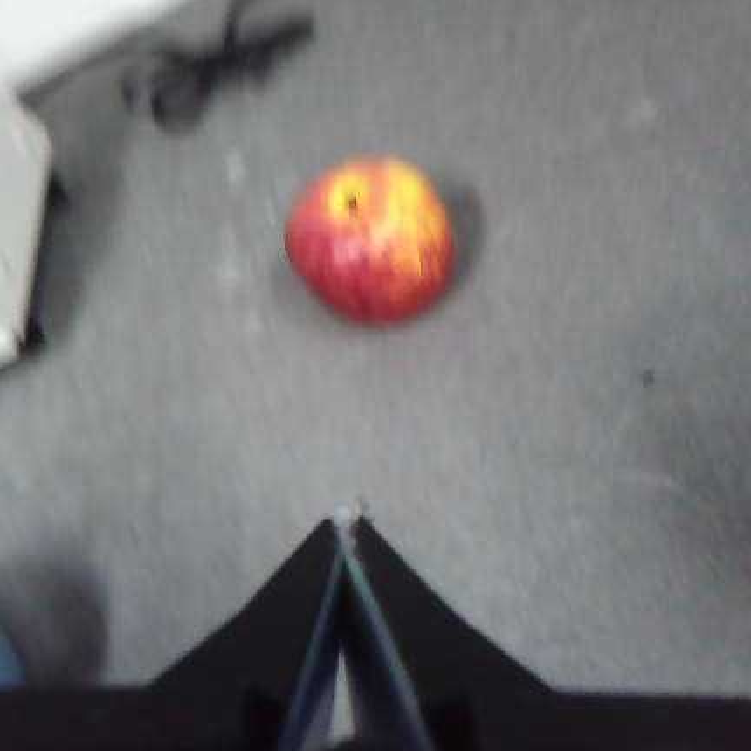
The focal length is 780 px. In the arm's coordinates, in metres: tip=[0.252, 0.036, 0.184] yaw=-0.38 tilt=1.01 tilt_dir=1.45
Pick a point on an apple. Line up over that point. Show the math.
Apple: pixel (371, 240)
Going straight down, the gripper lands at: (541, 728)
Offset right in the picture ~ -0.039 m
Offset up in the picture ~ 0.195 m
Picture right, in the arm's axes = (cos(yaw), sin(yaw)) = (cos(-0.38), sin(-0.38)) = (0.929, -0.371)
Picture up, in the arm's axes = (-sin(yaw), cos(yaw)) = (0.371, 0.929)
Move = offset right * picture right + offset up * picture up = -0.039 * (0.929, -0.371) + 0.195 * (0.371, 0.929) = (0.036, 0.196) m
New position = tip + move = (0.252, 0.036) + (0.036, 0.196) = (0.288, 0.232) m
Length of the move = sqrt(0.036**2 + 0.196**2) = 0.199 m
Already lined up (within 0.02 m)? 0.199 >= 0.02, so no
